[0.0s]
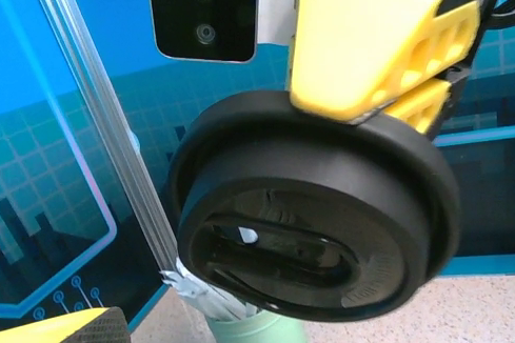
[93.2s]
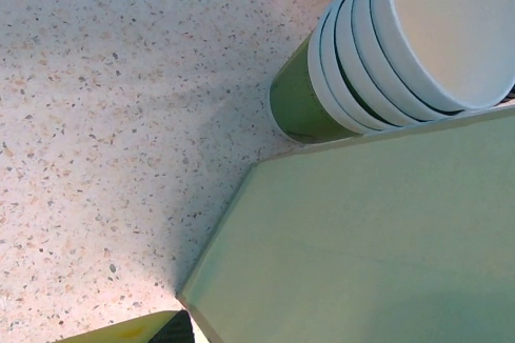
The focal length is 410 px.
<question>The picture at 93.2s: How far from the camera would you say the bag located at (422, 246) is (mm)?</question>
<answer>I'd say 105 millimetres.</answer>
